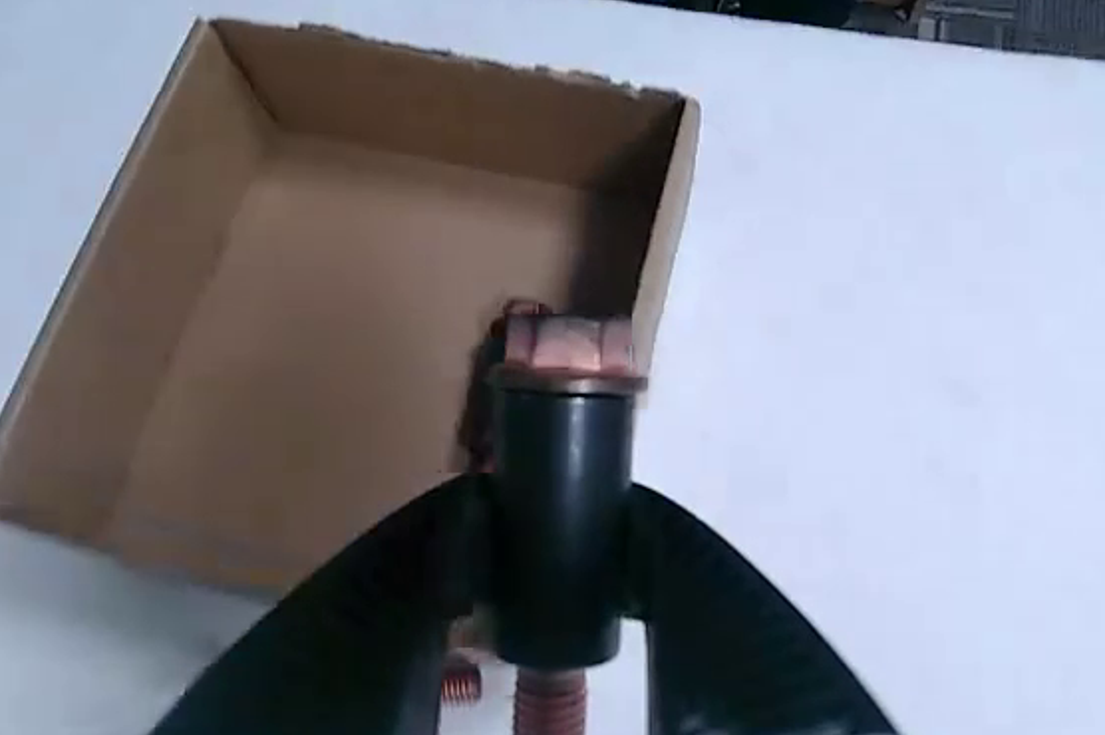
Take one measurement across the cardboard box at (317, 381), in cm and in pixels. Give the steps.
Physical size ≈ 16.2 cm
Edge pixels: (268, 589), (398, 46)
Size in the image = sqrt((398 - 268)^2 + (589 - 46)^2) = 558 px
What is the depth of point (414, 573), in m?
0.113
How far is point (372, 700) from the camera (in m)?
0.090
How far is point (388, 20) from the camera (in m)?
0.330
